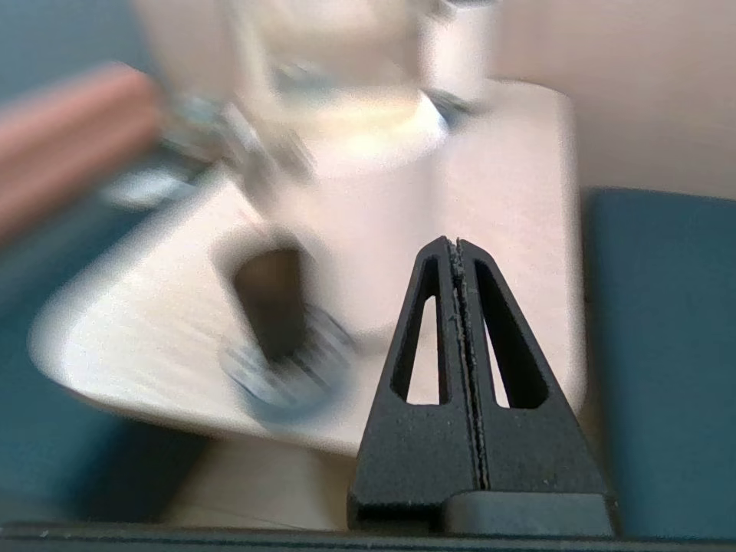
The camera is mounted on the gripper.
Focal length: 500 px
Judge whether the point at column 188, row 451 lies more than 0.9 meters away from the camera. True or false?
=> True
